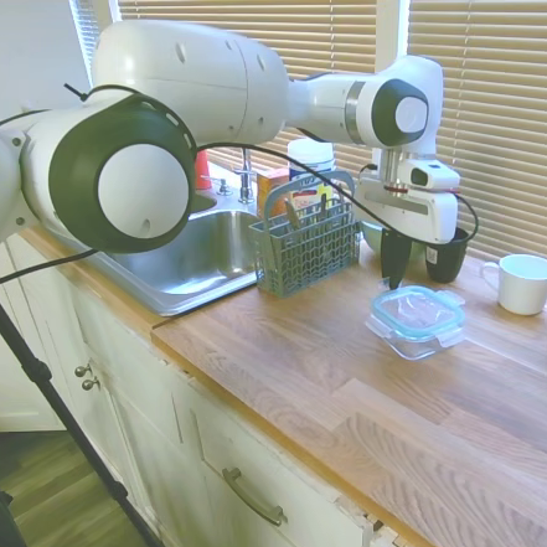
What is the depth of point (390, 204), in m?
0.77
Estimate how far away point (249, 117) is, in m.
0.45
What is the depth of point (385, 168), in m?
0.73
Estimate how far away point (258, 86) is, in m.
0.44
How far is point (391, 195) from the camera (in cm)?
76.6
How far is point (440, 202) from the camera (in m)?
0.69
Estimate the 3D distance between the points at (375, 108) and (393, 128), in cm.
3.5
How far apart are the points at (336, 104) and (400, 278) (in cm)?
29.8
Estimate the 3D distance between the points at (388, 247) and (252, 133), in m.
0.37
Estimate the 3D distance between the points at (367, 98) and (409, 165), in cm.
12.5
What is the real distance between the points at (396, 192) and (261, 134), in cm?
30.6
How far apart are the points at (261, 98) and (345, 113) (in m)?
0.21
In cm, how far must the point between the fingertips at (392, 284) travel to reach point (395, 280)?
1.6
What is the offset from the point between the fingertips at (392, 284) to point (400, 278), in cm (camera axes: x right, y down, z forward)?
1.2, -1.0, -0.9
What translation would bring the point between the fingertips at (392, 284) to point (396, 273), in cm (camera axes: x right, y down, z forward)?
0.4, -1.8, -2.2
